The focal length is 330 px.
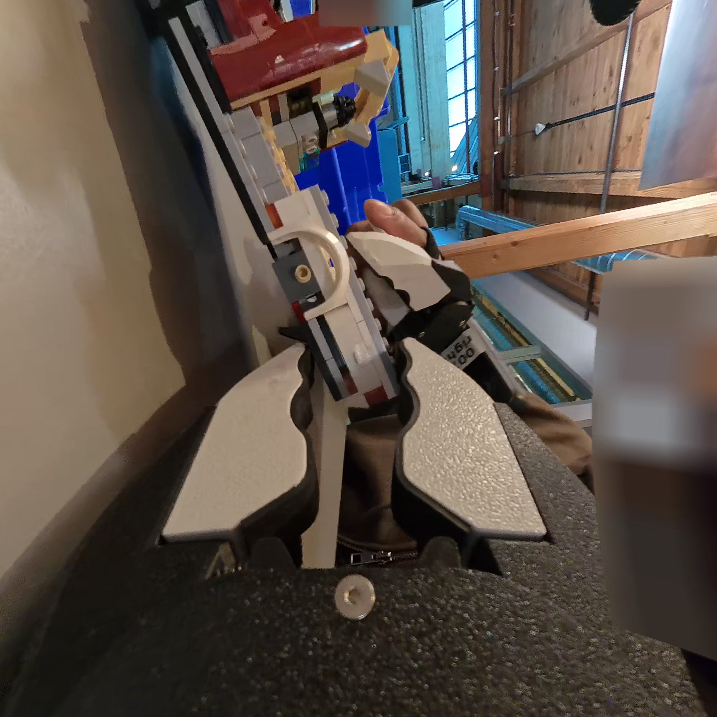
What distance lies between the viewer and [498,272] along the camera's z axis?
72.98 inches

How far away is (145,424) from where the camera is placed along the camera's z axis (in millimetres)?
96

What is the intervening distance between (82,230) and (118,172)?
2.9 cm

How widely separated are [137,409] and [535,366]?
13.102ft

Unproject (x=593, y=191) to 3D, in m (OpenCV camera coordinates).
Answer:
(2.370, -1.663, 3.441)

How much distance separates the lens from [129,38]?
12.2 centimetres

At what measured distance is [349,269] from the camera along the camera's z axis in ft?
0.386

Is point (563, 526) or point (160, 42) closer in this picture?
point (563, 526)

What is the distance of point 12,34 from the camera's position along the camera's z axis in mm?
78

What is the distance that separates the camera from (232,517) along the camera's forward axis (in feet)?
0.208

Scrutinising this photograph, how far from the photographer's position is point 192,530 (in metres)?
0.061

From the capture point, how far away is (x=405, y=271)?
7.59 inches

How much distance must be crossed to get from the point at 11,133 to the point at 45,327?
4.3 centimetres

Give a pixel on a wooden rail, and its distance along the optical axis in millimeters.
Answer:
(604, 230), 1746 millimeters

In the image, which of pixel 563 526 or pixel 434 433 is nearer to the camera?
pixel 563 526

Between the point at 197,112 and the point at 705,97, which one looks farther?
the point at 705,97

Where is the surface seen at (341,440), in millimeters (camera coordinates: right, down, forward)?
(-20, 96, 379)

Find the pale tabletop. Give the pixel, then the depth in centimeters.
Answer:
[45, 230], 7.7 centimeters

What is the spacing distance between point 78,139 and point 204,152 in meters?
0.084
